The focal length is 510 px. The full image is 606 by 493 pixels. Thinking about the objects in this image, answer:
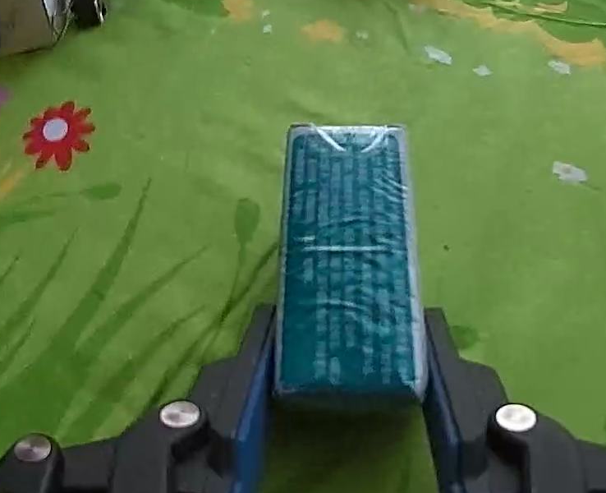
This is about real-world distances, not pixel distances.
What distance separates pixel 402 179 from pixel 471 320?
4.5cm

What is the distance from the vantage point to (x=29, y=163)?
0.177m

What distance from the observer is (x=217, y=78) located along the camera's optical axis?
199 millimetres

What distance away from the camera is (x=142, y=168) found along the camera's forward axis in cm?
17.2

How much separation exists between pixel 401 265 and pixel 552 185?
0.087m

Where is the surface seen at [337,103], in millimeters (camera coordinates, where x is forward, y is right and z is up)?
(186, 13, 54)

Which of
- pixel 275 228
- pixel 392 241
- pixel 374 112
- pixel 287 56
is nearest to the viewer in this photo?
pixel 392 241

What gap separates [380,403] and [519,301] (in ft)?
0.202

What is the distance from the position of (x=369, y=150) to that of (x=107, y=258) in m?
0.087

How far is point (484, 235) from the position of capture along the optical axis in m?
0.148

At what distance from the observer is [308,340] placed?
9.9 cm

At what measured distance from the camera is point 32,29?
0.219 metres

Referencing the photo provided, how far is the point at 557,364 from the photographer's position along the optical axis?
0.123m

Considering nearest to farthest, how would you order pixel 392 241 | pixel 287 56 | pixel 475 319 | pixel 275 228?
pixel 392 241
pixel 475 319
pixel 275 228
pixel 287 56

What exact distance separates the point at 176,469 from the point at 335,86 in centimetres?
15.8

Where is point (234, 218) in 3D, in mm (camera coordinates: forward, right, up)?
(157, -21, 8)

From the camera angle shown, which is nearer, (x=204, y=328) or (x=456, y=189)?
(x=204, y=328)

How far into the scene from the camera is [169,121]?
18.6 cm

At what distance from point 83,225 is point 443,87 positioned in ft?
0.477

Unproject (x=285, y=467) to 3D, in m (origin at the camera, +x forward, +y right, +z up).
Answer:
(0.114, -0.005, -0.053)

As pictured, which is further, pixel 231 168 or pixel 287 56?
pixel 287 56

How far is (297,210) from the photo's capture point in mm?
116

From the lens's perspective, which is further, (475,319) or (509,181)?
(509,181)
